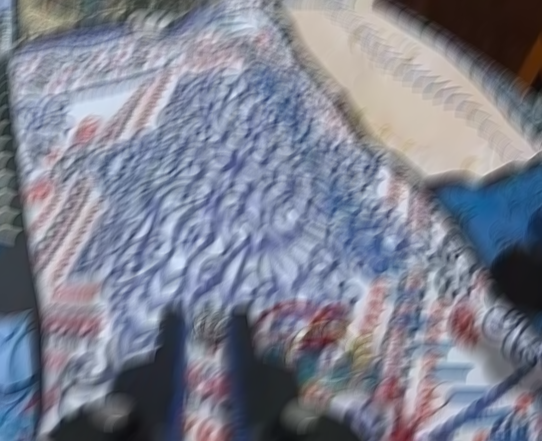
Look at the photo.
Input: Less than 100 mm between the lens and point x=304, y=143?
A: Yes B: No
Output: B
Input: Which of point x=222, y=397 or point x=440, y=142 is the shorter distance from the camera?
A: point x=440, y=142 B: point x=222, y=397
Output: B
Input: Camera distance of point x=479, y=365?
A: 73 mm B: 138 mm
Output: B
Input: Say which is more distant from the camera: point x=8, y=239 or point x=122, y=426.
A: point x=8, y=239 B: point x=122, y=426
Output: A
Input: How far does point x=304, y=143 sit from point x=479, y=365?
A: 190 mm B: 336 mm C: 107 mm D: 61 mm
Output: C
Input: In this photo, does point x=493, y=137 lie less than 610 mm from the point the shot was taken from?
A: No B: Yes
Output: B
